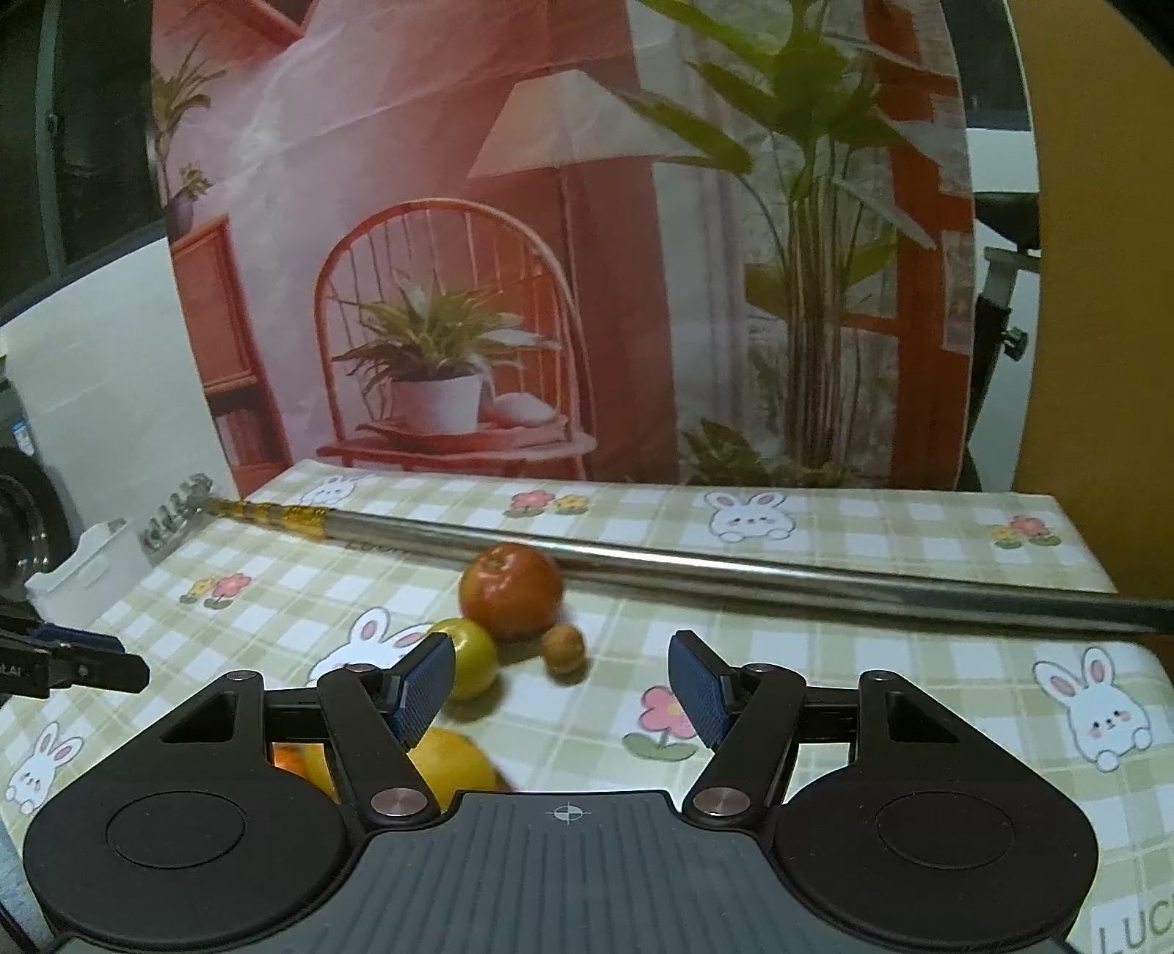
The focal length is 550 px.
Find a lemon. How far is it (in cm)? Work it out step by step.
Location: (475, 647)
Edge pixels: (455, 618), (479, 694)
Size in the image = sqrt((479 - 455)^2 + (694 - 618)^2) = 80 px
Physical size: about 4.8 cm
Distance = focal length * physical size / size in the image = 550 * 4.8 / 80 = 33.0 cm
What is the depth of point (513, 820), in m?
0.056
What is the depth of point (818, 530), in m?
0.427
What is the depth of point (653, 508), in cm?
50.1
